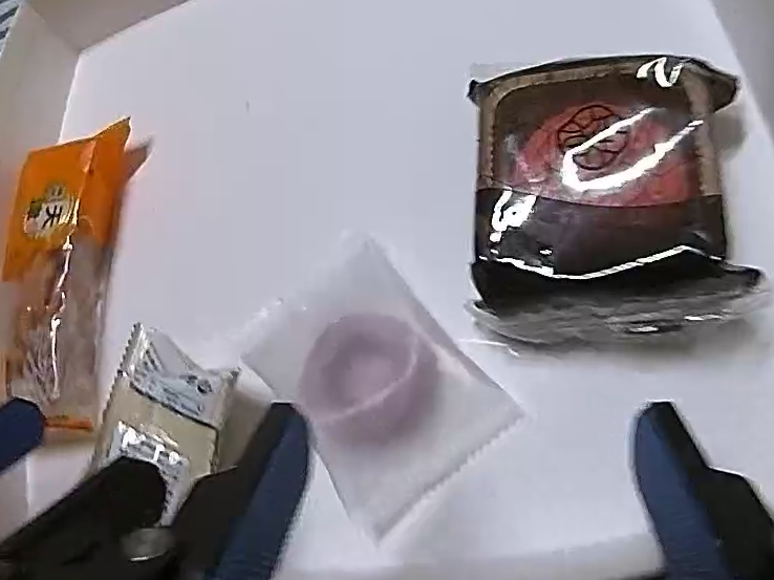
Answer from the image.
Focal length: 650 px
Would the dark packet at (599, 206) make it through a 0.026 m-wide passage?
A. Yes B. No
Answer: B
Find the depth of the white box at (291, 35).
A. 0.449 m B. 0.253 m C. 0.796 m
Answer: B
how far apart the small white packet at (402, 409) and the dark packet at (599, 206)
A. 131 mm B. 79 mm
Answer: B
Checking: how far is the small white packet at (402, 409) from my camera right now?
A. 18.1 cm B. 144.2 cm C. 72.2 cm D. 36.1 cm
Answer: A
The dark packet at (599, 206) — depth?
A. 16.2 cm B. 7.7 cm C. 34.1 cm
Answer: A
